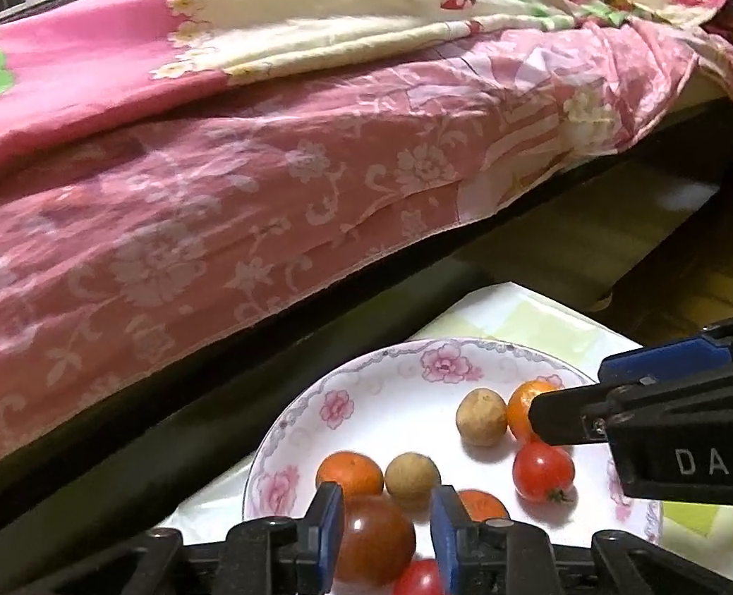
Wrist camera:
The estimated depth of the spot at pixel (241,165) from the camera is 24.5 cm.
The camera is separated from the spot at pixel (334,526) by 11.5 cm.
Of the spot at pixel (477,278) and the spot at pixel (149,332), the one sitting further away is the spot at pixel (477,278).
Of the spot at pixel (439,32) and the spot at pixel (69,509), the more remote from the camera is the spot at pixel (439,32).
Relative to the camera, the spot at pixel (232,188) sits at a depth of 24.2 cm.
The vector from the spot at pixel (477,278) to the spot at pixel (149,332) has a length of 22.0 cm.
